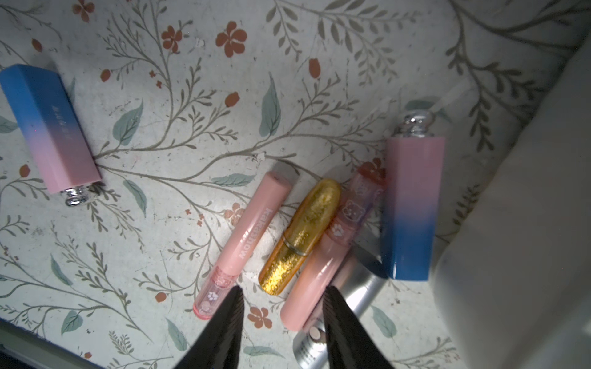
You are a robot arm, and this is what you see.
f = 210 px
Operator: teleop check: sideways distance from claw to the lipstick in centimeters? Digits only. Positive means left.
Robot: -0.7
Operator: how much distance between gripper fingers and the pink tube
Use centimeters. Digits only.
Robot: 4.2
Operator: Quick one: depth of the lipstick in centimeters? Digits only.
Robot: 11.8
